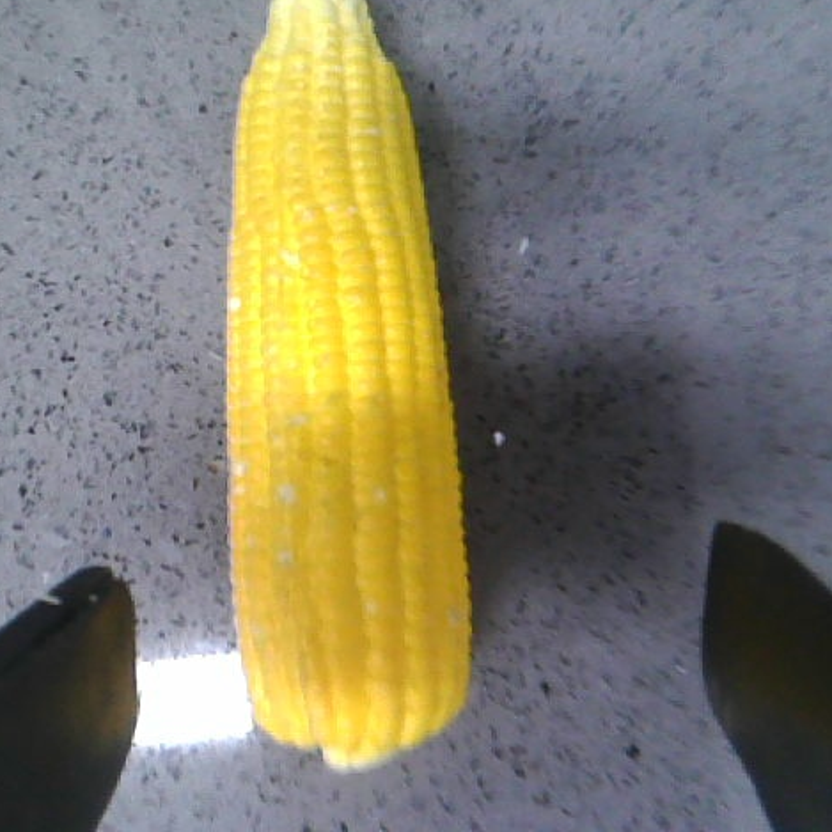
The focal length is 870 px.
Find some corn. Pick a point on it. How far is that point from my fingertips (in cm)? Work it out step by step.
Where the fingertips would meet: pixel (431, 625), depth ≈ 11.7 cm
Corn: pixel (346, 508), depth ≈ 17.8 cm
Forward = object depth − fingertip depth = 17.8 − 11.7 = 6.1 cm
Right of the fingertips ≈ -1.6 cm
Down from the fingertips ≈ -0.7 cm
Distance = √(forward² + right² + down²) = √(6.1² + (-1.6)² + (-0.7)²) = 6.3 cm
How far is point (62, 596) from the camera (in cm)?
10.3
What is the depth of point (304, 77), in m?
0.193
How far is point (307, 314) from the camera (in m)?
0.182
